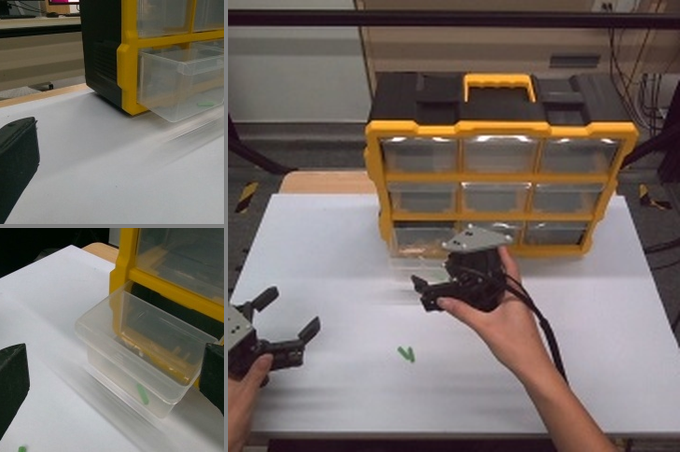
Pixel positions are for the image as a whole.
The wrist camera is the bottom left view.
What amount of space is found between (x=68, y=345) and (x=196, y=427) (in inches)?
7.87

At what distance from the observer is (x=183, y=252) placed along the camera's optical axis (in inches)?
7.46

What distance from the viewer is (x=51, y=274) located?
0.43 m

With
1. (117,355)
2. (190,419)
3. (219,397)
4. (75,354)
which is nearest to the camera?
(219,397)

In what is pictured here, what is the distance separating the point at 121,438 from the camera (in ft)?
0.74

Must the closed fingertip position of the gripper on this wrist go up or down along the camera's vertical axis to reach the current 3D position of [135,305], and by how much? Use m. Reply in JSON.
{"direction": "up", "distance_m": 0.046}

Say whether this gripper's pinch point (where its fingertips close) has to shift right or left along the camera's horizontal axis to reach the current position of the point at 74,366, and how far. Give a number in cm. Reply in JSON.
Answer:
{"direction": "left", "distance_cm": 5.4}

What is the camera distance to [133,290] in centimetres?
25.6

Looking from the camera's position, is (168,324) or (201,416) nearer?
(168,324)

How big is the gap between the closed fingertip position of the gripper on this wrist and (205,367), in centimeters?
4.6

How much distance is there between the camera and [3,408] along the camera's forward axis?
0.07 meters

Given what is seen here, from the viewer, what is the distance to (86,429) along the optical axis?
0.23 meters

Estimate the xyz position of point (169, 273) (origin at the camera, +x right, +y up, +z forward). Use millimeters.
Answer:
(57, 67, 207)

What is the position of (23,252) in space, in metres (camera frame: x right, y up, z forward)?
(-0.513, 0.508, 1.139)

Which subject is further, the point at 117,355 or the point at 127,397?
the point at 127,397

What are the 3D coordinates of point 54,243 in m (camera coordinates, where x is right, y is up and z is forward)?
(-0.371, 0.624, 1.280)

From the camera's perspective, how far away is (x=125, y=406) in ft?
0.82

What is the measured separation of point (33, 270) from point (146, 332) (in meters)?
0.33

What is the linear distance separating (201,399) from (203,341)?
0.309 ft

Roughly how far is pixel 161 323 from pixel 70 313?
184mm

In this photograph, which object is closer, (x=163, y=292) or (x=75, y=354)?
(x=163, y=292)

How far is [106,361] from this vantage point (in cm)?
22.4

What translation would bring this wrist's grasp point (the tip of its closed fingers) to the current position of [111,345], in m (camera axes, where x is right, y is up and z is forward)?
(-0.001, 0.002, 0.063)

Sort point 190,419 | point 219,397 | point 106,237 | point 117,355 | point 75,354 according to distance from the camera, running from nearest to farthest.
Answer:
1. point 219,397
2. point 117,355
3. point 190,419
4. point 75,354
5. point 106,237

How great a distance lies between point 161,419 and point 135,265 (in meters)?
0.18

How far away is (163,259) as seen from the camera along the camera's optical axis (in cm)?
20.4

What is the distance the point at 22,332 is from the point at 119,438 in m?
0.22
